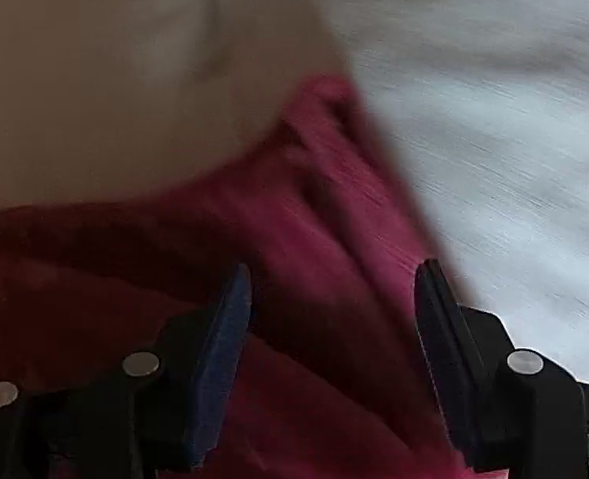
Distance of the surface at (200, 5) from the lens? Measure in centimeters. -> I'd estimate 30.7 centimeters.
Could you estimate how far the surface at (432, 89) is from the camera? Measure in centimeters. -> Looks like 18.4 centimeters.
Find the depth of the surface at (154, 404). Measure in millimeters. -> I'd estimate 78 millimeters.
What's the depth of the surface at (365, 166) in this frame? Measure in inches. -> 7.6 inches from the camera.
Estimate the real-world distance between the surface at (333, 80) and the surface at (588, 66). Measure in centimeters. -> It's about 10.8 centimeters.
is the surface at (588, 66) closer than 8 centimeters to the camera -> No.
